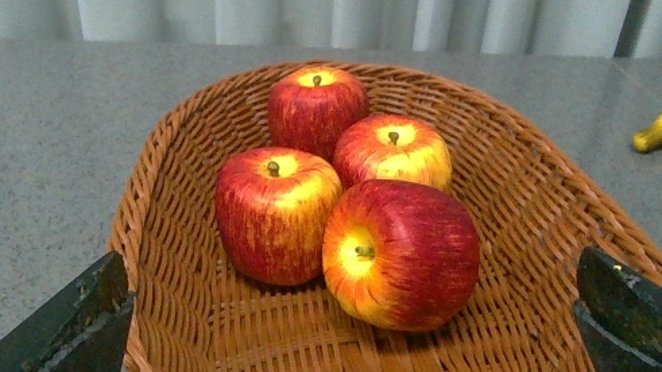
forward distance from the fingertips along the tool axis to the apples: 3.6 inches
